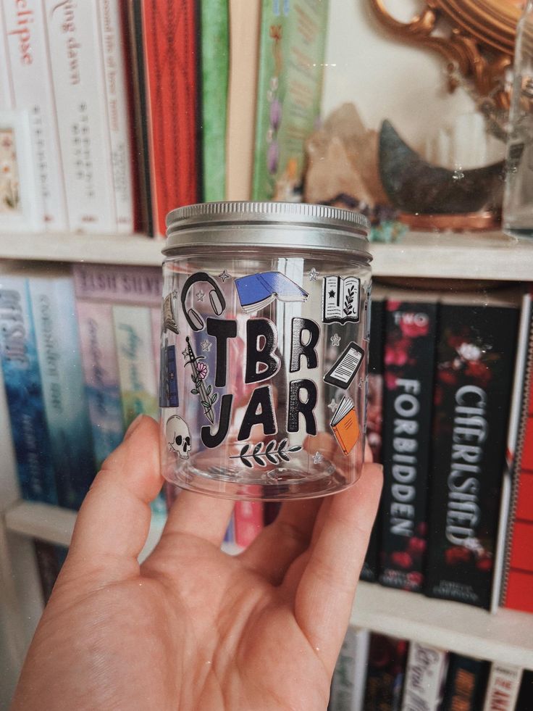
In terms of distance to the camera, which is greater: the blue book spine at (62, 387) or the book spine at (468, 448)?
The blue book spine is further.
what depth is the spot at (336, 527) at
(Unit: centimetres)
Around 48.0 centimetres.
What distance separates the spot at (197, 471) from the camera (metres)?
It's about 0.453 metres away.
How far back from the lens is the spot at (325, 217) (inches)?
Somewhere near 16.0 inches.
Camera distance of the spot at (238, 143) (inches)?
The camera is 21.0 inches from the spot at (238, 143).
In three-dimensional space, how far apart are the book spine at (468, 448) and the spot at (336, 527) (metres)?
Around 0.111 metres, point to point.
